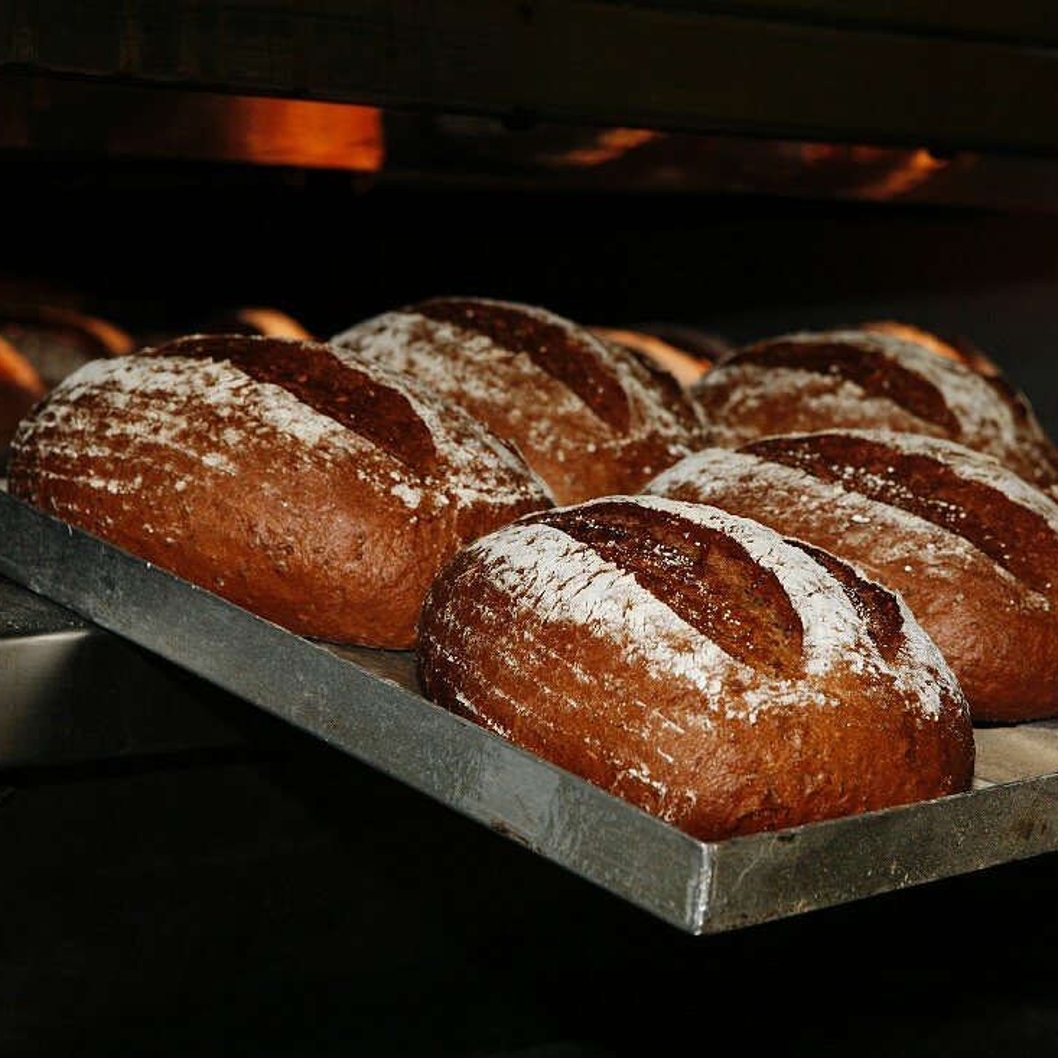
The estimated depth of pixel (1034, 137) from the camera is 50.0 inches.
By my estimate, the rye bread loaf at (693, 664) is 34.8 inches from the camera.
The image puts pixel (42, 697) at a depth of 36.7 inches.
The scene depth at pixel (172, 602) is 36.3 inches.
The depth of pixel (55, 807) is 42.4 inches.
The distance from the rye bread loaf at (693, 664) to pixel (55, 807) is 14.4 inches.
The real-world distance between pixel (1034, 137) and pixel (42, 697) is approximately 24.7 inches.
